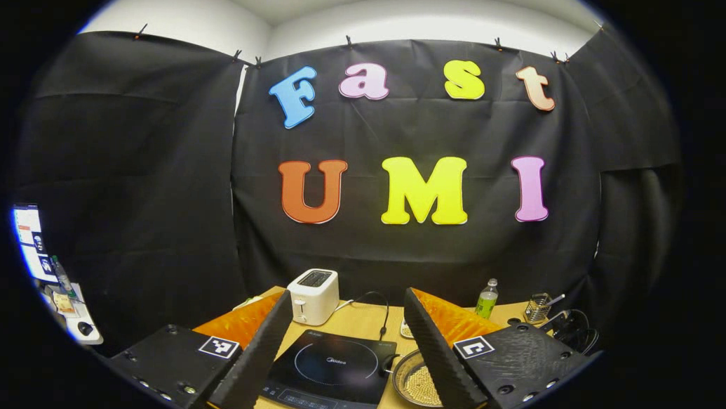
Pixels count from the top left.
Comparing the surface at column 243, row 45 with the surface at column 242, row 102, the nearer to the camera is the surface at column 242, row 102.
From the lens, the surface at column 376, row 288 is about 0.861 m away.
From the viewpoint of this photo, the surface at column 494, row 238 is 0.766 m away.
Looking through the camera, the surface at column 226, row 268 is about 0.891 m away.
